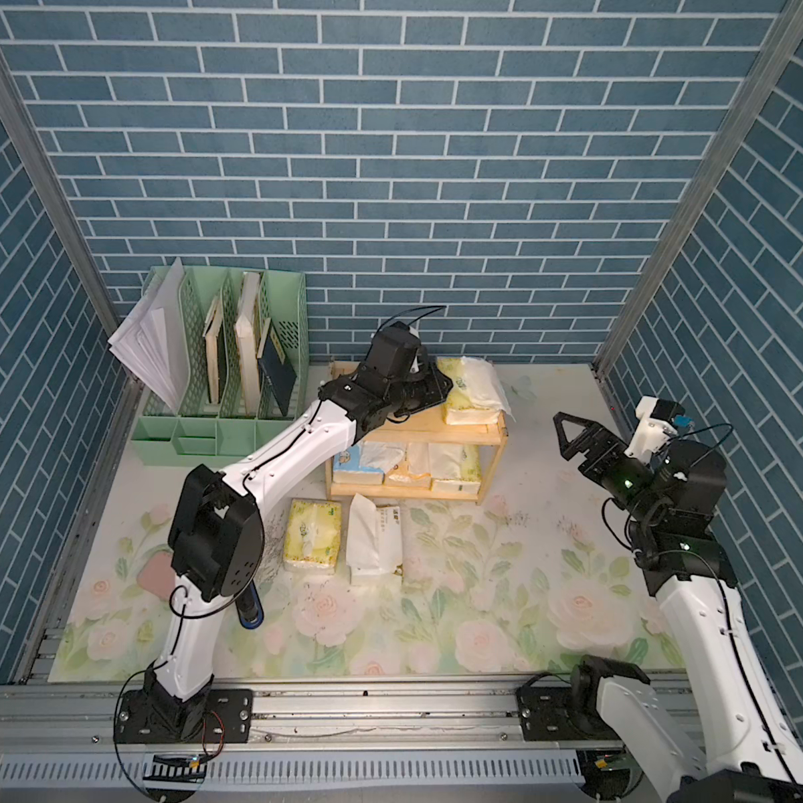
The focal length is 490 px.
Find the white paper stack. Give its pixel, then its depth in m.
(152, 347), 0.929 m
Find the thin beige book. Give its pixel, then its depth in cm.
(213, 326), 101.3 cm
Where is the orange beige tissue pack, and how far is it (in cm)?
(401, 474), 96.0 cm
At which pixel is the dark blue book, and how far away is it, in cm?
(275, 363), 110.7 cm
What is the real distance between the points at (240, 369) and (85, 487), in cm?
43.6
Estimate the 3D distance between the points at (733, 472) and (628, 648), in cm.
35.2
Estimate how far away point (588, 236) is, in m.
1.003
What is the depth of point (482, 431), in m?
0.844
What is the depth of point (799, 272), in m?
0.733
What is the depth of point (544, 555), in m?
0.927
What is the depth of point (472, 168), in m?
0.900
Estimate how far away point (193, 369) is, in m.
1.099
